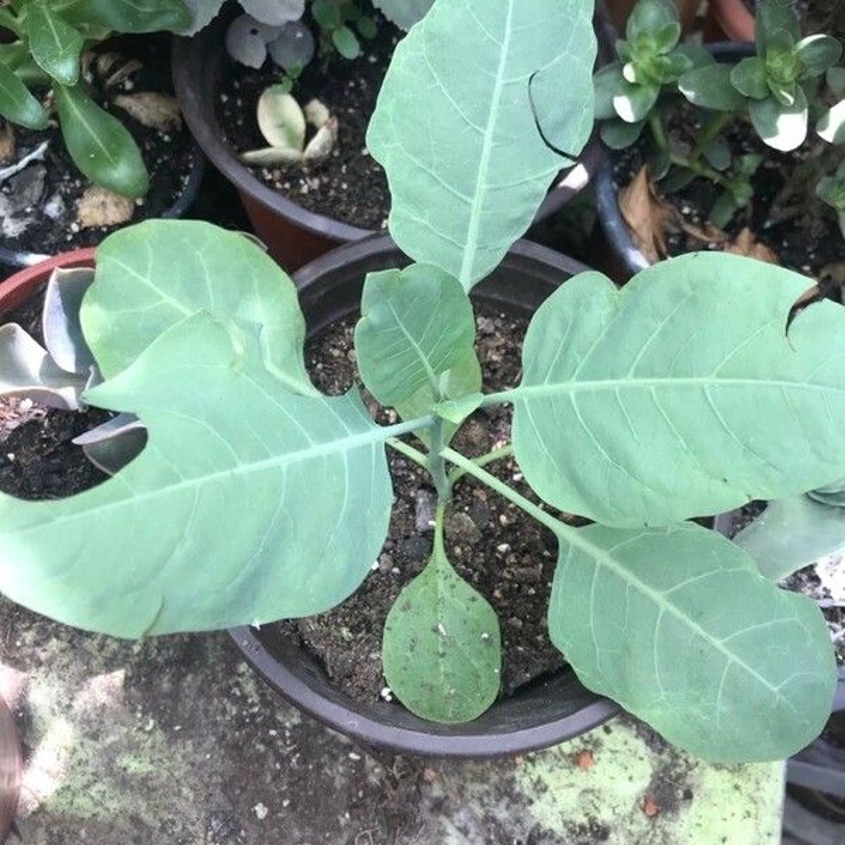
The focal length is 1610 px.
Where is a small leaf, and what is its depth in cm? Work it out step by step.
Location: (693, 640)
Opposite edges: (561, 558), (825, 718)
Size in pixels = √((825 - 561)² + (718 - 558)²) = 309 px
Real size ≈ 8.6 cm
Distance from the camera = focal length · real size / size in pixels = 1610 · 8.6 / 309 = 44.8 cm
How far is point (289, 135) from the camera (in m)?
0.602
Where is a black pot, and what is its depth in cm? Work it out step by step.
Location: (306, 672)
Opposite edges: (386, 237), (433, 752)
Size in pixels = √((433 - 386)² + (752 - 237)²) = 517 px
Real size ≈ 15.4 cm
Distance from the camera = focal length · real size / size in pixels = 1610 · 15.4 / 517 = 48.0 cm
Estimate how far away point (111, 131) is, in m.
0.556
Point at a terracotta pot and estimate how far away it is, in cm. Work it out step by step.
Location: (265, 200)
Opposite edges: (193, 133), (552, 213)
Size in pixels = √((552 - 193)² + (213 - 133)²) = 368 px
Real size ≈ 13.2 cm
Distance from the camera = focal length · real size / size in pixels = 1610 · 13.2 / 368 = 57.8 cm
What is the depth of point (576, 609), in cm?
45.9
